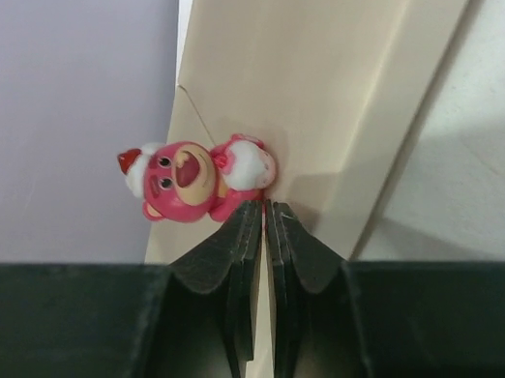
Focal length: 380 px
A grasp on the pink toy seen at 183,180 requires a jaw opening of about 3.2cm.
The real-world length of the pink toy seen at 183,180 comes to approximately 6.3cm.
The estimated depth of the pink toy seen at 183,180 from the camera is 15.8cm.
